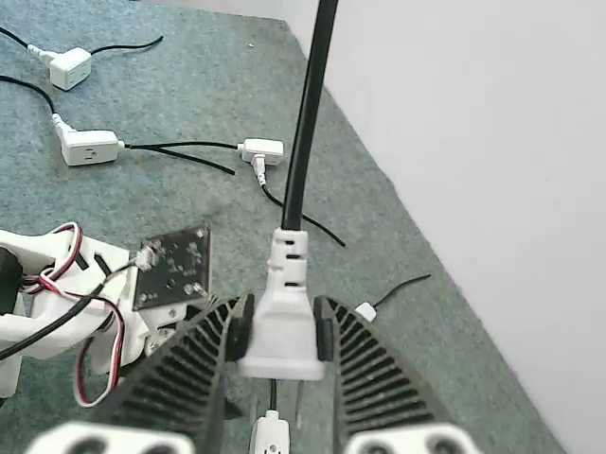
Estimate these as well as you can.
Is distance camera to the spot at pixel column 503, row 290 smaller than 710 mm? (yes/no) yes
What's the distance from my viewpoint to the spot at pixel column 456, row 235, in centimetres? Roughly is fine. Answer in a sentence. Along the camera's viewing axis, the spot at pixel column 456, row 235 is 56 cm out.
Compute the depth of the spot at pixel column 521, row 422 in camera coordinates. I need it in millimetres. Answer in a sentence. The spot at pixel column 521, row 422 is at a depth of 494 mm.
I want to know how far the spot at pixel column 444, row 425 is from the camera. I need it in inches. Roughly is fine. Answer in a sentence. In this image, the depth of the spot at pixel column 444, row 425 is roughly 3 in.
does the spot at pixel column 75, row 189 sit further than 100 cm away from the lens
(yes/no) no
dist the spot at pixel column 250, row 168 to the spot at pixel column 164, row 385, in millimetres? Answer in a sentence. The real-world distance between the spot at pixel column 250, row 168 and the spot at pixel column 164, row 385 is approximately 451 mm.
